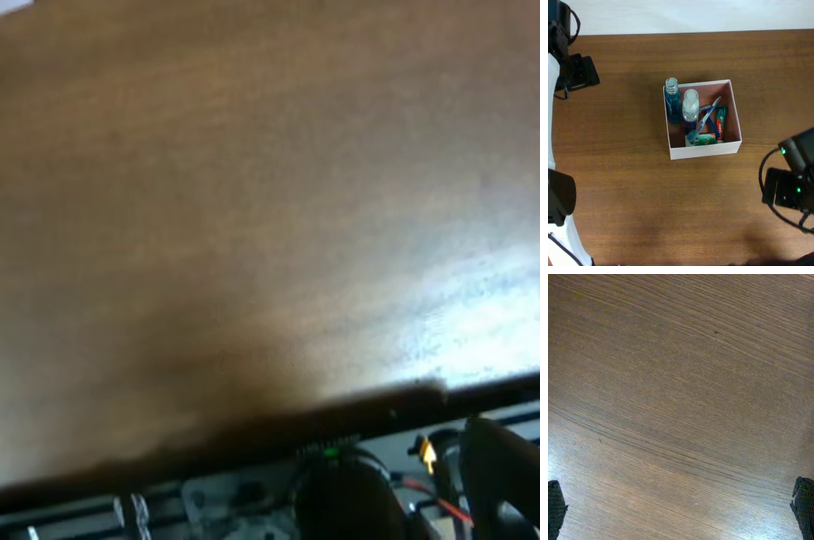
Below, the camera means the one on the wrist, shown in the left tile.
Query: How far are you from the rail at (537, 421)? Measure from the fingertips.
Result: around 31.1 cm
